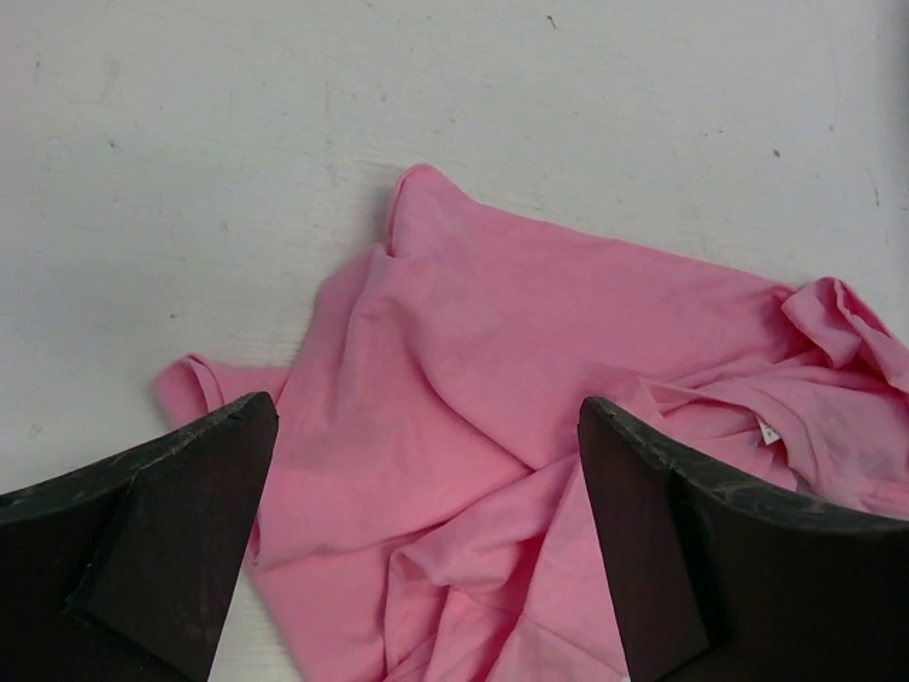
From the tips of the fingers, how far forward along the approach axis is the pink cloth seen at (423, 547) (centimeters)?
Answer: 1.6 centimeters
